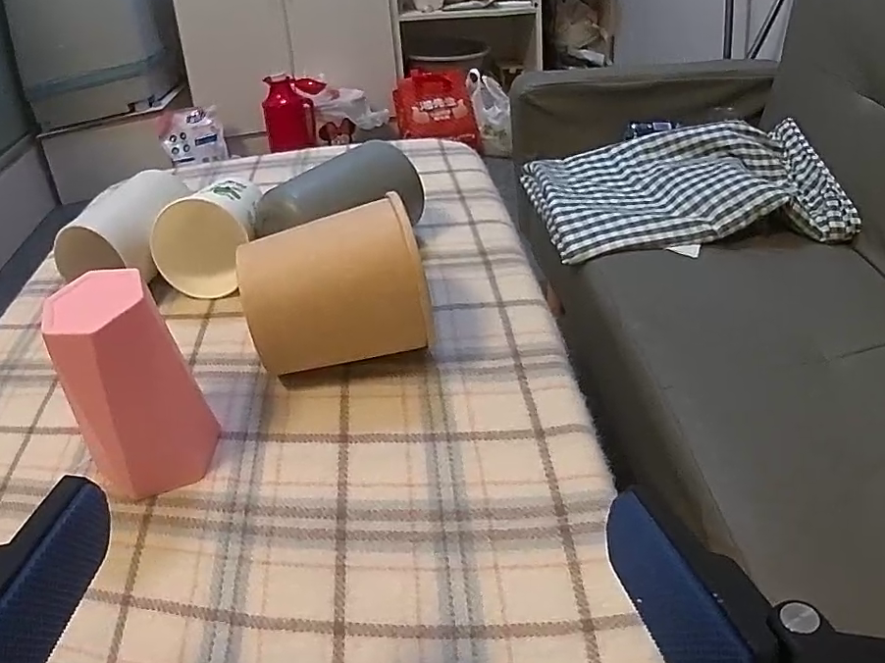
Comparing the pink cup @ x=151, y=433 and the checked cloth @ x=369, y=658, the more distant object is the pink cup.
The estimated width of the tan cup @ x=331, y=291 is 9 cm.
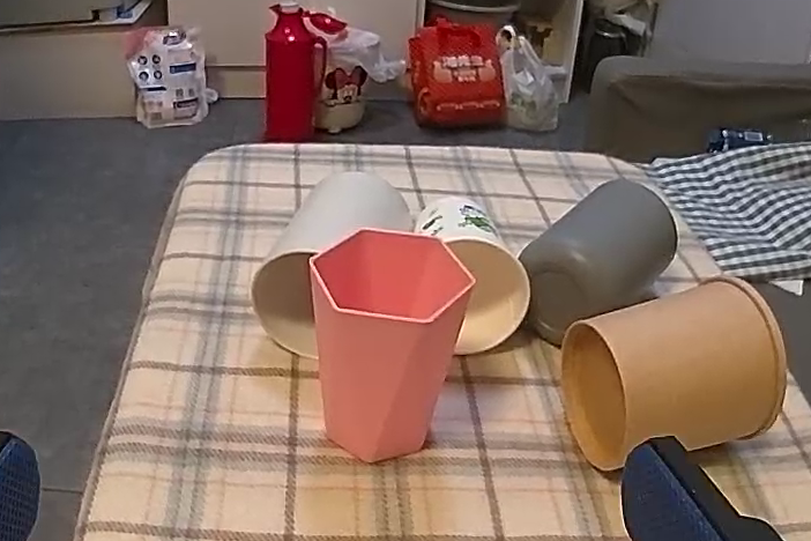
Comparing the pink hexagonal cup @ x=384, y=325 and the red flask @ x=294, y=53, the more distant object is the red flask.
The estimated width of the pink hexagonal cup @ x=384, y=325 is 6 cm.
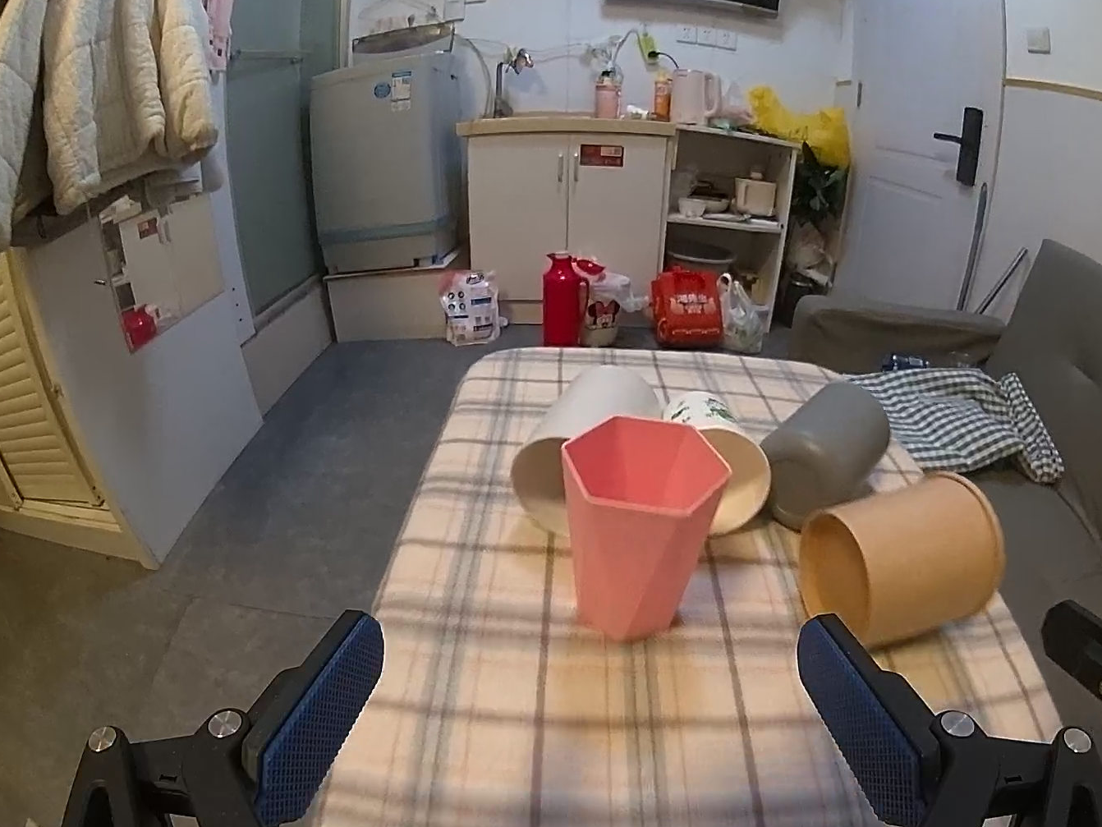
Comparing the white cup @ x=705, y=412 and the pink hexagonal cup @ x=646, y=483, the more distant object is the white cup.
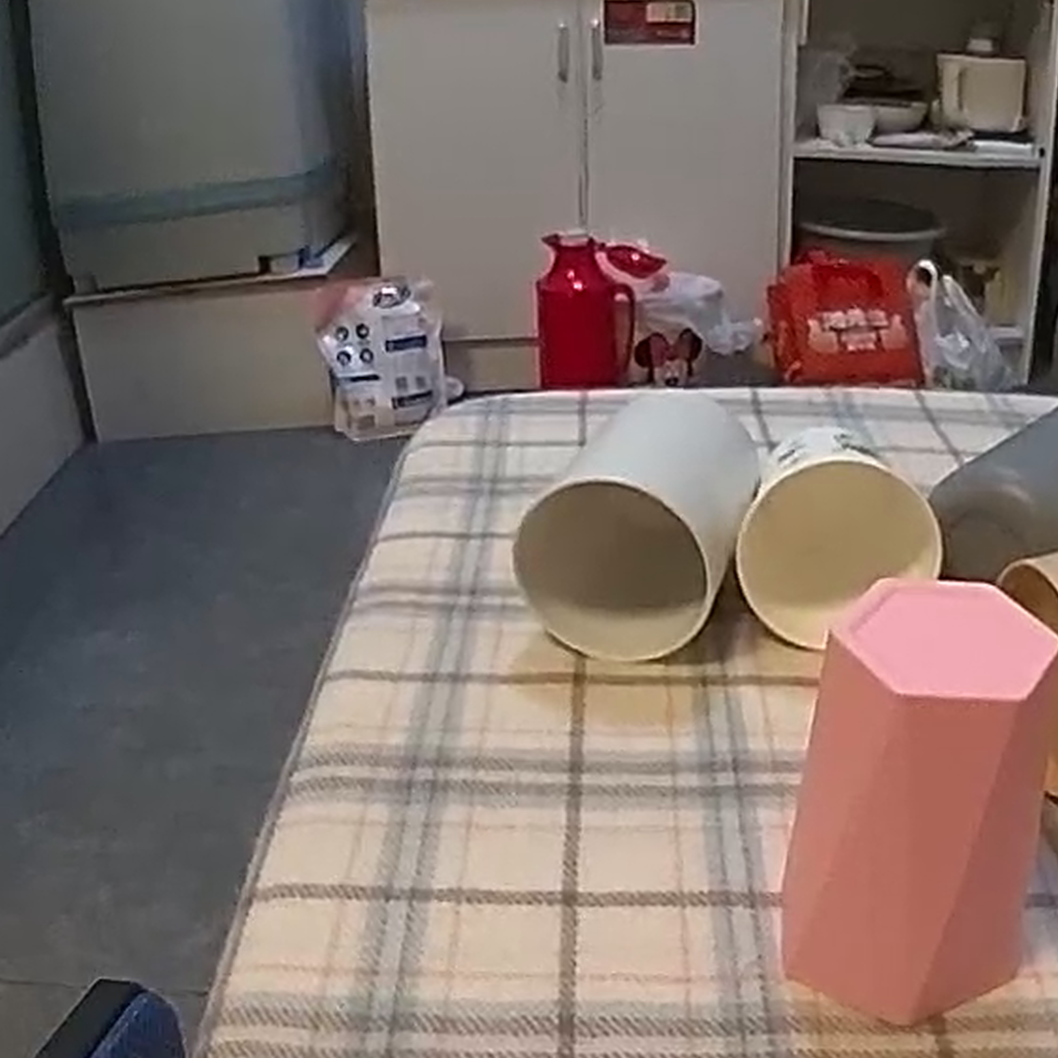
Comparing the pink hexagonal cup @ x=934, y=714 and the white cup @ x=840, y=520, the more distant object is the white cup.
